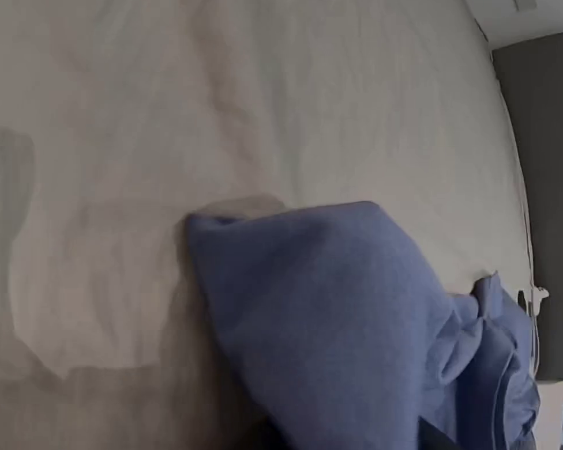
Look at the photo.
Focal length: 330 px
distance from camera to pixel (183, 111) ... 0.088 m
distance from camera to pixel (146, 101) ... 0.080 m
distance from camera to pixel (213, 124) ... 0.094 m
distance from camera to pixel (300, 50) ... 0.128 m
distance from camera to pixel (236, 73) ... 0.102 m
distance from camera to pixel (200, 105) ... 0.092 m
